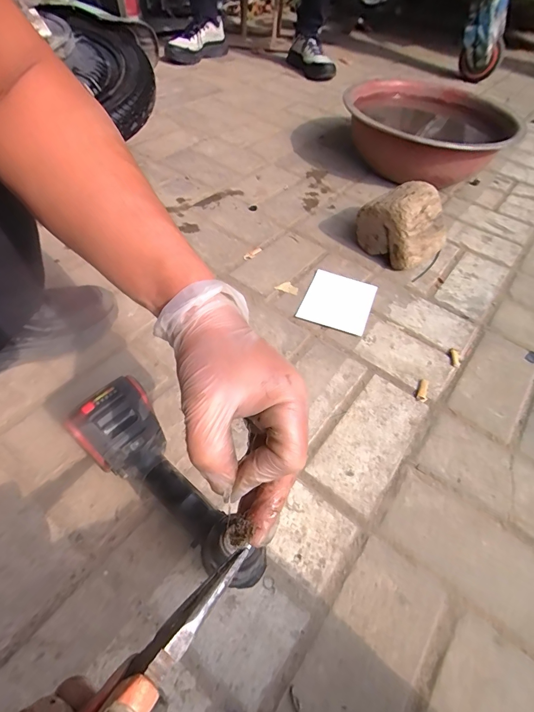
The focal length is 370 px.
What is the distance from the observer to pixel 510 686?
323 millimetres

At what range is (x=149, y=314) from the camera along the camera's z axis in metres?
0.560

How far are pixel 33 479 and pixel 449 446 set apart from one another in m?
0.491

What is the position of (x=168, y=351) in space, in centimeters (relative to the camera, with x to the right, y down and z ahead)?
(-14.2, -0.7, 52.5)

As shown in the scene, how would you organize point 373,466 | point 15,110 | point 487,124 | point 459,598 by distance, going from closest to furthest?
1. point 15,110
2. point 459,598
3. point 373,466
4. point 487,124

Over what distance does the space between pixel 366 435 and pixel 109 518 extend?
12.17 inches

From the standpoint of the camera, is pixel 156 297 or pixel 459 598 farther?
pixel 459 598

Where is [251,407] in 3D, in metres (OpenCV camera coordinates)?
(-0.009, 0.029, 0.205)

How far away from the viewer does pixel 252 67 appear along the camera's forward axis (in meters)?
1.336

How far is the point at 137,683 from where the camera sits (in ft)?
0.500

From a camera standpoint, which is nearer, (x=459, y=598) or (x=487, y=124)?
(x=459, y=598)

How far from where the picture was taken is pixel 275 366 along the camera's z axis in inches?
8.16

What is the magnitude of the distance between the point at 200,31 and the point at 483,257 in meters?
1.283

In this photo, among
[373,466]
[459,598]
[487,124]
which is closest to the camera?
[459,598]

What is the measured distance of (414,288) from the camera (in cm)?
64.7

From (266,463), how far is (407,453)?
0.315 metres

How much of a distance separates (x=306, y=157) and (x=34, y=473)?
3.010 ft

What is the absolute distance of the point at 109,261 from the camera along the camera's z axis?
245mm

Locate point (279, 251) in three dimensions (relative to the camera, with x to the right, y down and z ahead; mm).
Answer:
(24, -196, 684)

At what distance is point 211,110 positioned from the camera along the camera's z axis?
1.102 meters

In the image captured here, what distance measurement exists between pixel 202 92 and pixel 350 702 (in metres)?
1.467

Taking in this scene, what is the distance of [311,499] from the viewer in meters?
0.409

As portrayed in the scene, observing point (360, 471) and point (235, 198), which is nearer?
point (360, 471)
